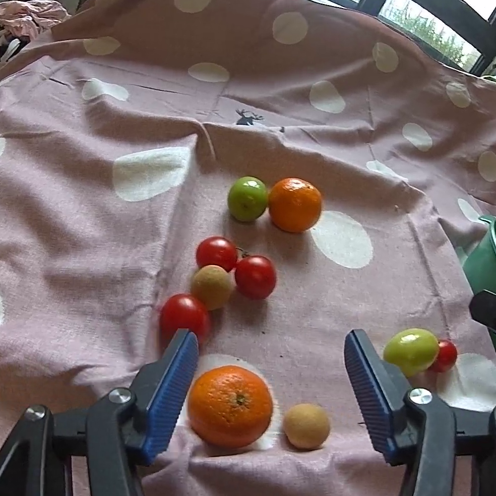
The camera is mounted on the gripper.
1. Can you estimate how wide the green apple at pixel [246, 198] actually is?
3.3 centimetres
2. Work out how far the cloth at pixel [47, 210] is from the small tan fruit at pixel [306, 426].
22.1 centimetres
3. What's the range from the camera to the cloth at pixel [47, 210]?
17.7 centimetres
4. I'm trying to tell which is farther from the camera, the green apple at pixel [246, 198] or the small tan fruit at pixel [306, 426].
the green apple
